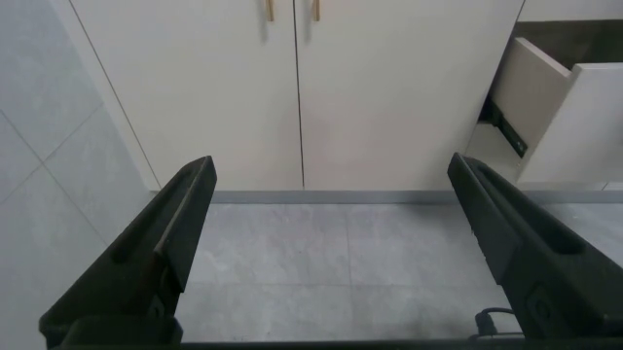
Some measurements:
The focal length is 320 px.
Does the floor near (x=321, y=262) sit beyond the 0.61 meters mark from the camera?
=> yes
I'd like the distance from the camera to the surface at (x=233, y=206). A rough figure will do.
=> 104 centimeters
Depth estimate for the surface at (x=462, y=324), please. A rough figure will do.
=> 74 centimeters
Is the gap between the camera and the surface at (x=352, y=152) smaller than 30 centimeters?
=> no
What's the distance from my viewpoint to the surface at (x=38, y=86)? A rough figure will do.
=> 56 centimeters
